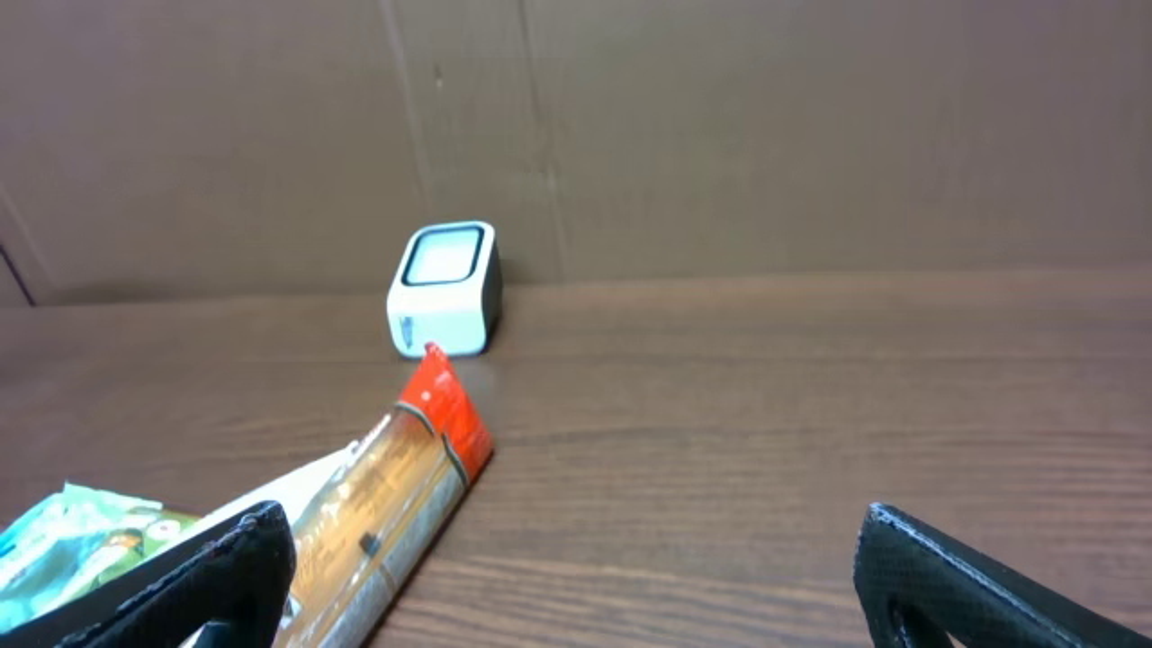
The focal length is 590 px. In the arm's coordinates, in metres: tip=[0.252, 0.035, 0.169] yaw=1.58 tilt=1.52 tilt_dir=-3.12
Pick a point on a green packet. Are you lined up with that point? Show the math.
Green packet: pixel (90, 531)
Where the gripper would land if lowered straight down: below the image
Error right in the image ≈ -0.308 m
Error up in the image ≈ 0.177 m
Image right, in the arm's axes = (cos(yaw), sin(yaw)) = (cos(1.58), sin(1.58)) = (-0.009, 1.000)
Image up, in the arm's axes = (-sin(yaw), cos(yaw)) = (-1.000, -0.009)
Move = error right × image right + error up × image up = -0.308 × (-0.009, 1.000) + 0.177 × (-1.000, -0.009) = (-0.174, -0.310) m
Target = tip + move = (0.252, 0.035) + (-0.174, -0.310) = (0.078, -0.275) m
Distance to move = √((-0.174)² + (-0.310)²) = 0.355 m
Lined up (within 0.02 m)? 0.355 ≥ 0.02, so no
